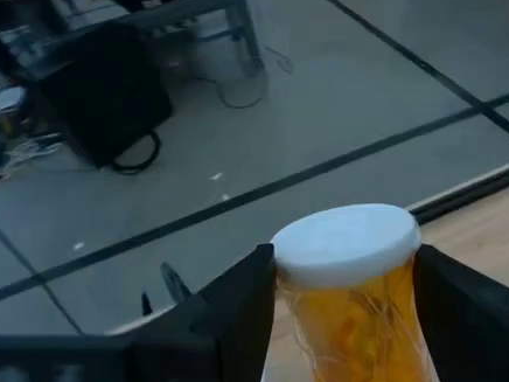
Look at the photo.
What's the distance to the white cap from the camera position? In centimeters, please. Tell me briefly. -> About 10.2 centimeters.
